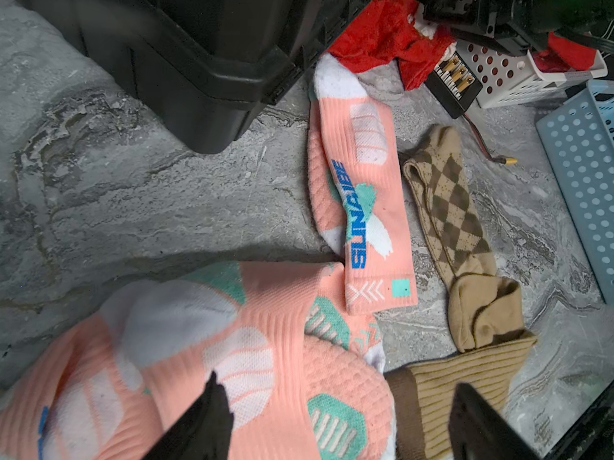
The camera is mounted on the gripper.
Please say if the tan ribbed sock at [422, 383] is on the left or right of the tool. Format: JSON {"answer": "right"}
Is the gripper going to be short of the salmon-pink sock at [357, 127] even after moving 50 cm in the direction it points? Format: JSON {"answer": false}
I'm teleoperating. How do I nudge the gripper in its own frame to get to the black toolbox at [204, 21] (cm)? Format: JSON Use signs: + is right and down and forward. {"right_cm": -6, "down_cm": -10, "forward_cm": 10}
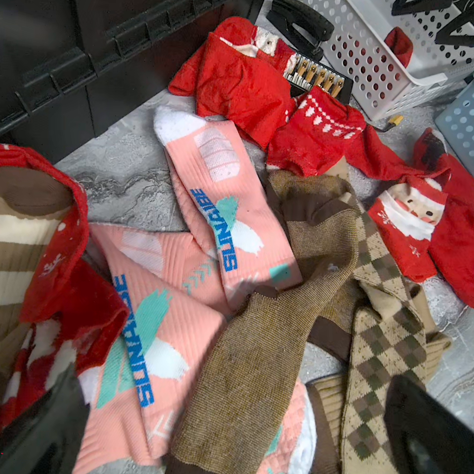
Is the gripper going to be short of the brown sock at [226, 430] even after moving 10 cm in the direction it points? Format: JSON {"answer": false}
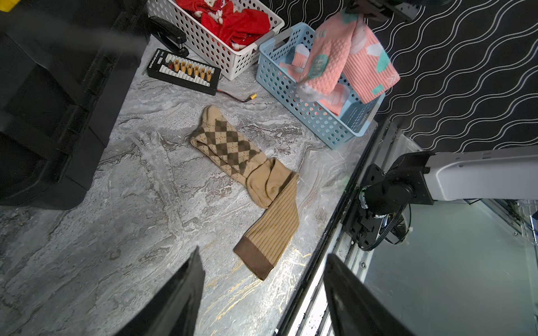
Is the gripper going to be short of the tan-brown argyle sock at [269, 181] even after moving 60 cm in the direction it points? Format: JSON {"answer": false}
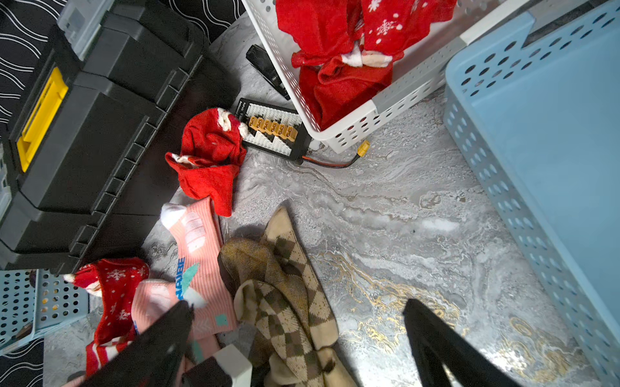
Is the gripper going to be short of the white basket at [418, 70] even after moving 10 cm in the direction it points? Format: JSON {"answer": true}
